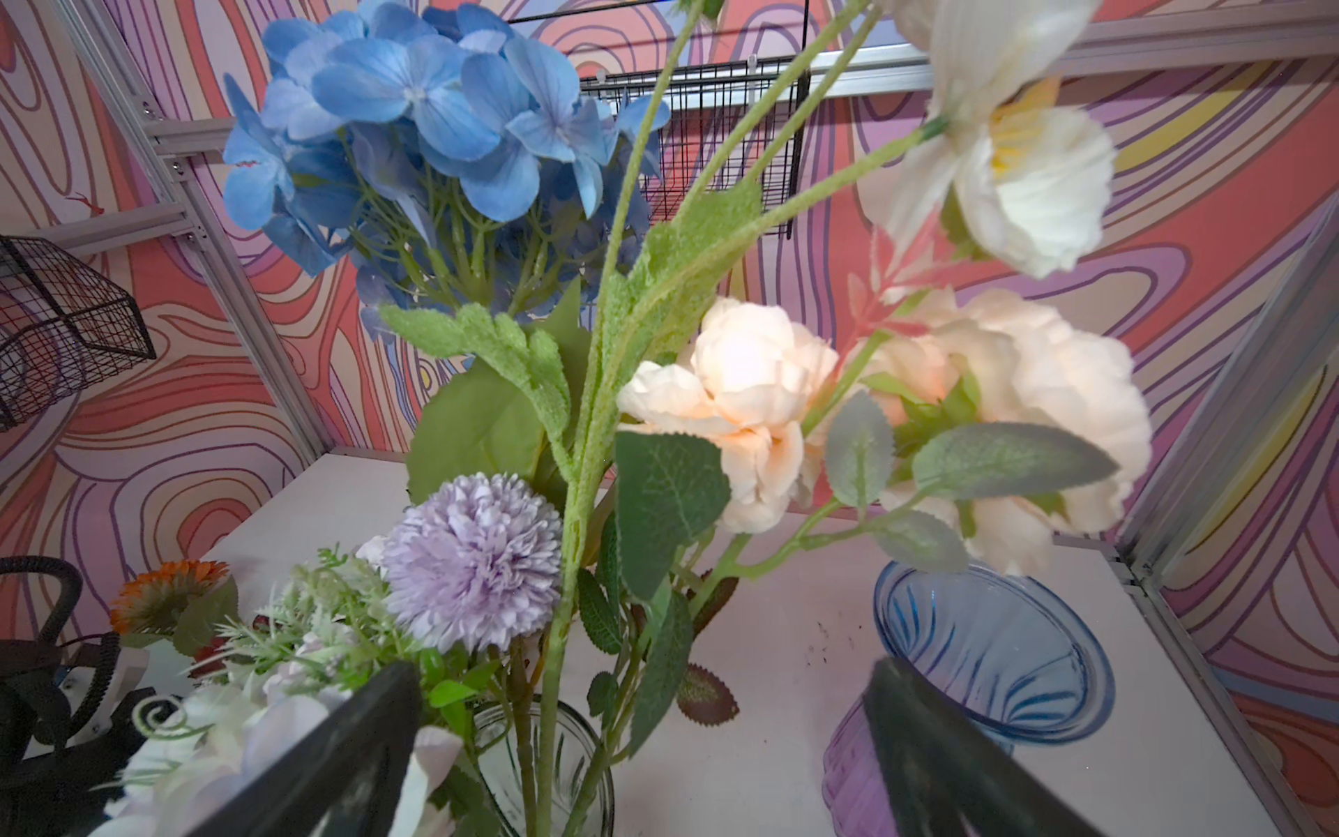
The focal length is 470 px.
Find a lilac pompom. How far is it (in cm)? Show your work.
Location: (472, 573)
Endpoints: (381, 560), (559, 567)
Size in pixels = sqrt((559 - 381)^2 + (567 - 560)^2) = 178 px
Physical size: about 5.7 cm
Depth = focal length * physical size / size in pixels = 470 * 5.7 / 178 = 15.1 cm
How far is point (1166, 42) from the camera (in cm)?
32.9
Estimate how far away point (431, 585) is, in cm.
14.8
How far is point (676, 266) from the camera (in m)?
0.130
